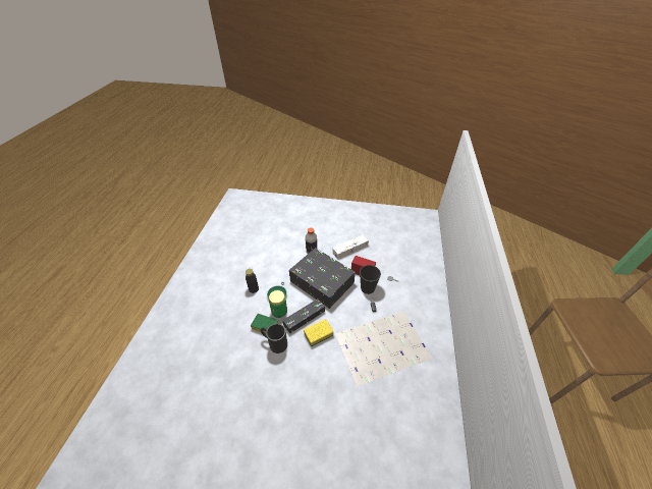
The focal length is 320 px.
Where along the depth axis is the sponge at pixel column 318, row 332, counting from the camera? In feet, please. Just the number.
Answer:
3.9
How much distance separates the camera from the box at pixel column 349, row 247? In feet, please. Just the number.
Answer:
4.9
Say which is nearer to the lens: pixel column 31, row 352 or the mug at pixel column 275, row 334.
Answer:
mug at pixel column 275, row 334
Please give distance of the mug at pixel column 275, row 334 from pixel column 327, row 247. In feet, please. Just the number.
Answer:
1.7
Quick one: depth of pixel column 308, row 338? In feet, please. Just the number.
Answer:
3.9
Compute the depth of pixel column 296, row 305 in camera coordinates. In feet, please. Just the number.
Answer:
4.3
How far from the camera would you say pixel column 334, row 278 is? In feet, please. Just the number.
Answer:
4.3
